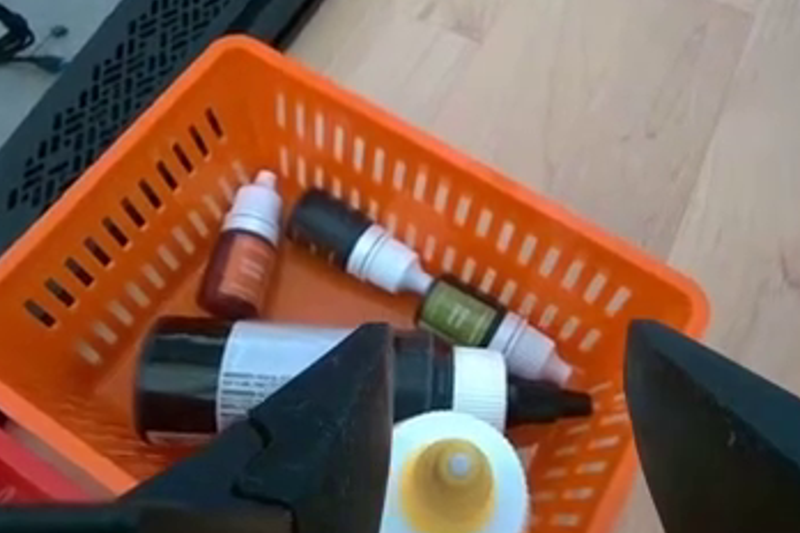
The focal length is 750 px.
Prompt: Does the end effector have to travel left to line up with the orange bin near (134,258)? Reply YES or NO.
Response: YES

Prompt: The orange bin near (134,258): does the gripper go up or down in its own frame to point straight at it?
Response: For pointing at the orange bin near (134,258), the required vertical shift in the end effector's frame is down.

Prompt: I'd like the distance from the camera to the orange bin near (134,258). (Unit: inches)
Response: The camera is 8.3 inches from the orange bin near (134,258).

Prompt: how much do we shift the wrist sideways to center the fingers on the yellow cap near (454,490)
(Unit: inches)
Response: 0.3 inches to the left or so.

